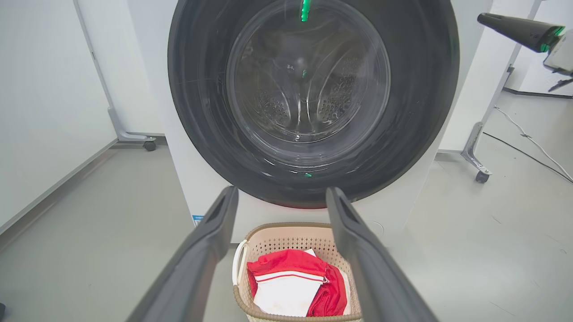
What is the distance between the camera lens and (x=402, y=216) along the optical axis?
561mm

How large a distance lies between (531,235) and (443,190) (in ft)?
1.02

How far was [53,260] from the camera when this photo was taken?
1.936 feet

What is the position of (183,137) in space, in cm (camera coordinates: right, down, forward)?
(-22.0, -7.5, 45.5)

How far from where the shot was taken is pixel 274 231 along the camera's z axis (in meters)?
0.55

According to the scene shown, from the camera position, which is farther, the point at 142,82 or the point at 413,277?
the point at 142,82

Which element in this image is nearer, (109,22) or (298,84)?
(298,84)

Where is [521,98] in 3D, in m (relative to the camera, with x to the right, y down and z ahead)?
(2.813, -0.910, 2.486)

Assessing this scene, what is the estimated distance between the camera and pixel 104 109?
40.48 inches

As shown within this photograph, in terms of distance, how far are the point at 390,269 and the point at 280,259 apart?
48.0 cm

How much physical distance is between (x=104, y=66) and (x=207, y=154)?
3.218 feet

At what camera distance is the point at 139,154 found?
1130 mm

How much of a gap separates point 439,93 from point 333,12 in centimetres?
21.3

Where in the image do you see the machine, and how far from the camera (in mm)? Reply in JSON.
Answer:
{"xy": [282, 192], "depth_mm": 477}

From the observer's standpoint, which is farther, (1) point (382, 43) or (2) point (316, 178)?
(2) point (316, 178)

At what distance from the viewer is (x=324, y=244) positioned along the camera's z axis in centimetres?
57.6

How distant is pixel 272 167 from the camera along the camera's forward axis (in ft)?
1.52

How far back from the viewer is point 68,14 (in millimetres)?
783

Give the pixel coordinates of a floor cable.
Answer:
(539, 146)

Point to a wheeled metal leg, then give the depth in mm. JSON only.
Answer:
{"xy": [470, 148], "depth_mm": 1060}
